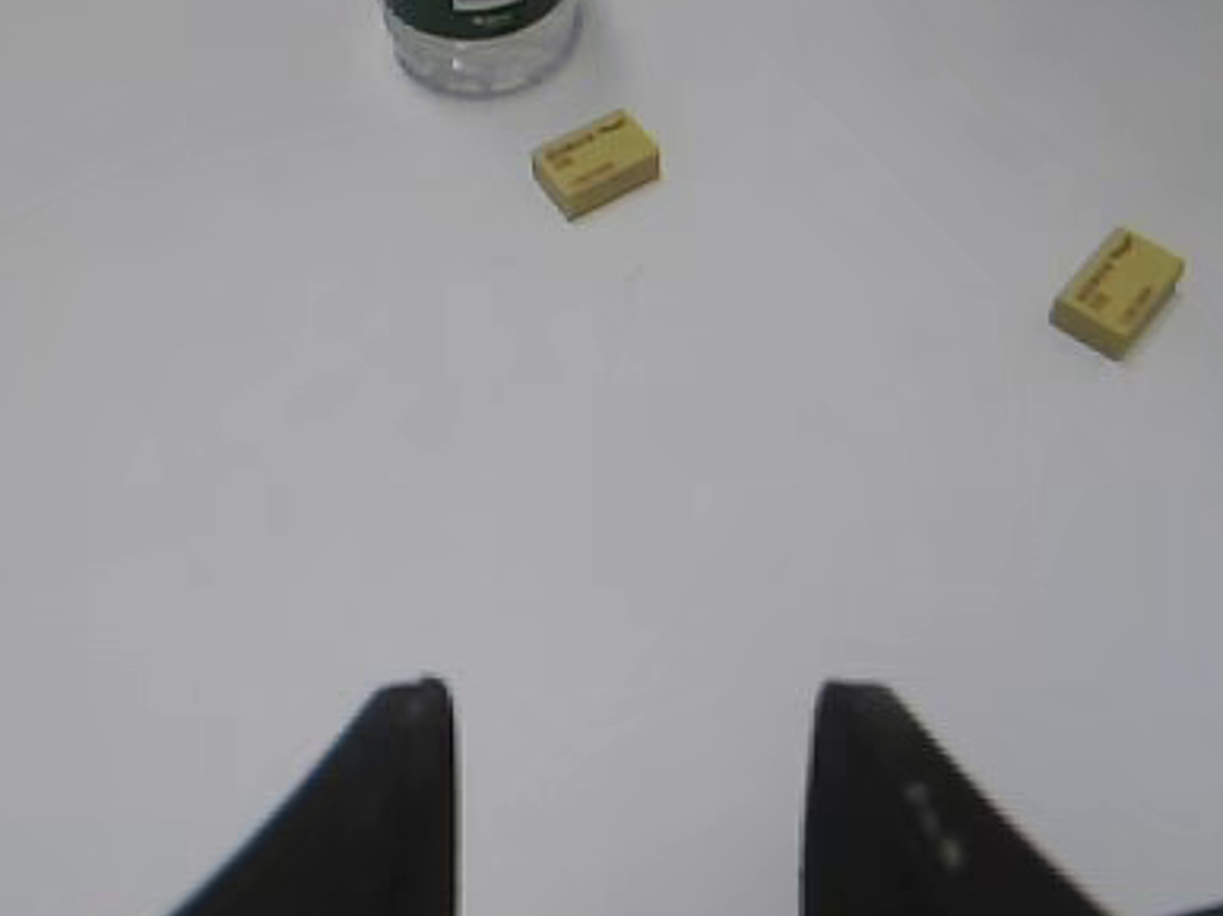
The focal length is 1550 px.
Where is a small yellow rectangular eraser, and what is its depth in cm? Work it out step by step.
Location: (1116, 293)
Edge pixels: (1080, 340), (1154, 244)
Apparent size = sqrt((1154 - 1080)^2 + (340 - 244)^2) = 121 px
Physical size ≈ 3.4 cm
Distance = focal length * physical size / apparent size = 1550 * 3.4 / 121 = 43.6 cm
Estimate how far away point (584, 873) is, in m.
0.336
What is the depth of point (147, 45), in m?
0.492
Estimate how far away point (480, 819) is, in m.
0.343
